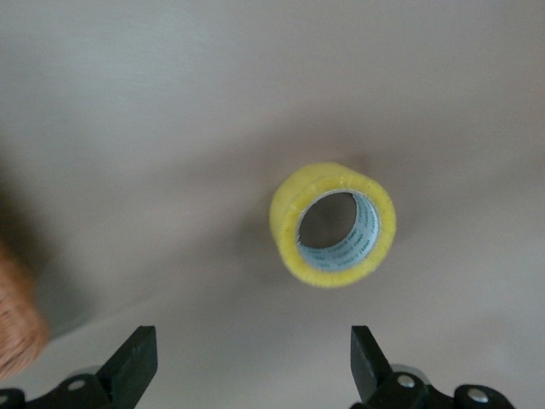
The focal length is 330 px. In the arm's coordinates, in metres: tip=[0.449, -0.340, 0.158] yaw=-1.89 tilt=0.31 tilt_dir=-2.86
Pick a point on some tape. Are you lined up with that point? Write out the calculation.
Tape: pixel (339, 264)
Where the gripper would land: (233, 217)
Offset right in the image: about 0.097 m
Offset up in the image: about -0.045 m
Image right, in the arm's axes = (cos(yaw), sin(yaw)) = (cos(-1.89), sin(-1.89)) = (-0.314, -0.949)
Image up, in the arm's axes = (-sin(yaw), cos(yaw)) = (0.949, -0.314)
Move = offset right * image right + offset up * image up = 0.097 * (-0.314, -0.949) + (-0.045) * (0.949, -0.314) = (-0.073, -0.078) m
Target = tip + move = (0.449, -0.340) + (-0.073, -0.078) = (0.376, -0.418) m
Length of the move = sqrt((-0.073)^2 + (-0.078)^2) = 0.107 m
Lined up (within 0.02 m)? 0.107 >= 0.02, so no
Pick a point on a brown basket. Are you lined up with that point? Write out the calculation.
Brown basket: pixel (23, 327)
Where the gripper would land: (233, 217)
Offset right in the image: about -0.160 m
Offset up in the image: about -0.045 m
Image right, in the arm's axes = (cos(yaw), sin(yaw)) = (cos(-1.89), sin(-1.89)) = (-0.314, -0.949)
Image up, in the arm's axes = (-sin(yaw), cos(yaw)) = (0.949, -0.314)
Move = offset right * image right + offset up * image up = -0.160 * (-0.314, -0.949) + (-0.045) * (0.949, -0.314) = (0.008, 0.166) m
Target = tip + move = (0.449, -0.340) + (0.008, 0.166) = (0.457, -0.174) m
Length of the move = sqrt(0.008^2 + 0.166^2) = 0.166 m
Lined up (within 0.02 m)? 0.166 >= 0.02, so no
